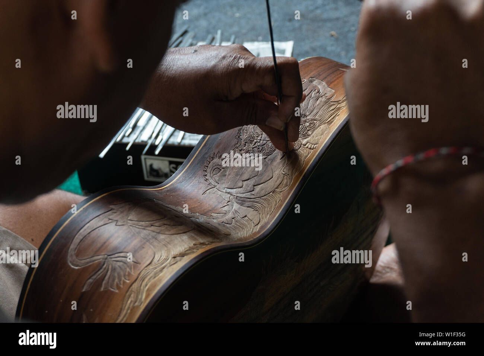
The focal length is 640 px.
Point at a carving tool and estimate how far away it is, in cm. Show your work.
Position in the image: (120, 133)
Edge pixels: (99, 158), (140, 109)
Apparent span = sqrt((140 - 99)**2 + (158 - 109)**2) = 64 px
True span ~ 8.9 cm
Distance = focal length * true span / apparent span = 640 * 8.9 / 64 = 89.0 cm
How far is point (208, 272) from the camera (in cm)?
56.9
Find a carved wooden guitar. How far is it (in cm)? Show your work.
Position in the image: (223, 231)
Edge pixels: (17, 310), (368, 176)
Apparent span = sqrt((368 - 17)**2 + (310 - 176)**2) = 376 px
True span ~ 37.0 cm
Distance = focal length * true span / apparent span = 640 * 37.0 / 376 = 63.0 cm
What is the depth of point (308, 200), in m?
0.68
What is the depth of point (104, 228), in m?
0.57
